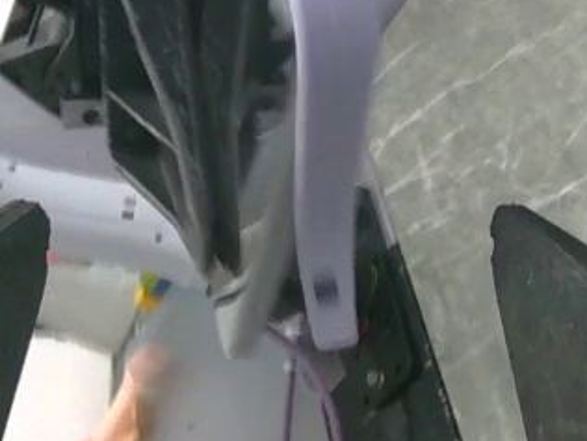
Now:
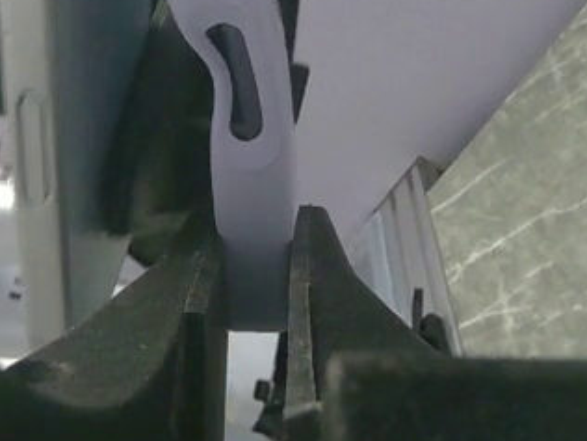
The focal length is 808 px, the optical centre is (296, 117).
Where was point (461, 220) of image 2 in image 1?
[381, 101]
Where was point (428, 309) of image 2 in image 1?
[356, 184]
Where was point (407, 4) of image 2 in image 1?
out of view
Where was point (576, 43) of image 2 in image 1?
out of view
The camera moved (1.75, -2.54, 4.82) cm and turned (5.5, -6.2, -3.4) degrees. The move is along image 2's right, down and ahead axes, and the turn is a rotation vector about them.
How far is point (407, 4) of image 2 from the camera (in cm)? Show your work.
Same point in image 1: out of view, so can't triangulate
Estimated depth ≈ 72.0 cm
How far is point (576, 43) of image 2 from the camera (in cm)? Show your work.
Same point in image 1: out of view, so can't triangulate
Estimated depth ≈ 66.4 cm
